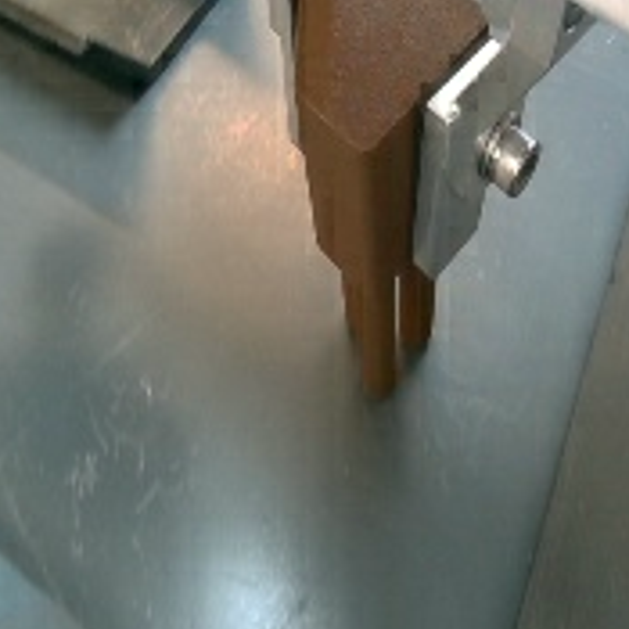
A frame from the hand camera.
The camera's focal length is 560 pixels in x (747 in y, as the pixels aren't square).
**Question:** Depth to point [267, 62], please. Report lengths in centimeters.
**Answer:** 26 centimeters

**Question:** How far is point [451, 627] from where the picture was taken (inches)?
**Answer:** 7 inches

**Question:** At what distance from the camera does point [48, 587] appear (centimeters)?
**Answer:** 18 centimeters

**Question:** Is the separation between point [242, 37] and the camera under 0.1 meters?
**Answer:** no

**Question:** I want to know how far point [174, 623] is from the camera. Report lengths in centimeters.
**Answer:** 17 centimeters

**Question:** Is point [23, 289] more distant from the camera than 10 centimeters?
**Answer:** yes

